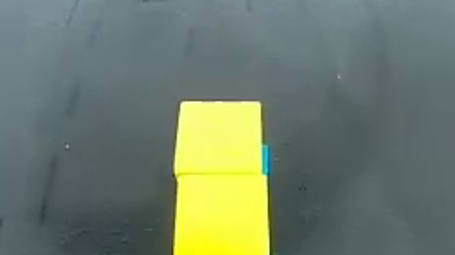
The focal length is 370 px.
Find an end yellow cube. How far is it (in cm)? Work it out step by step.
Location: (219, 133)
Endpoints: (177, 138), (261, 138)
Span in the image = 261 − 177 = 84 px
Physical span ≈ 3.0 cm
Depth = focal length × physical span ÷ span in the image = 370 × 3.0 ÷ 84 = 13.2 cm
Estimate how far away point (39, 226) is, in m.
0.21
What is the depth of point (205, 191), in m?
0.12
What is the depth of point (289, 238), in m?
0.20
